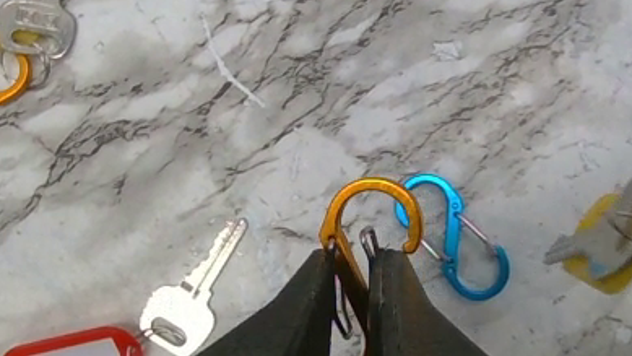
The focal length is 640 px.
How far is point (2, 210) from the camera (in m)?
0.229
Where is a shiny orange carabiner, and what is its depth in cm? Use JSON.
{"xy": [332, 234], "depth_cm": 16.0}
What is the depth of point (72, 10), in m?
0.239
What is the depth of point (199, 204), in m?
0.232
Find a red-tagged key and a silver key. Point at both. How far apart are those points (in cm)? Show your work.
Red-tagged key: pixel (108, 348), depth ~ 21.9 cm
Silver key: pixel (179, 308), depth ~ 22.7 cm
Difference across the image ~ 2.6 cm
Depth difference = 22.7 - 21.9 = 0.8 cm
Total distance = sqrt(difference across the image**2 + depth difference**2) = sqrt(2.6**2 + 0.8**2) = 2.7 cm
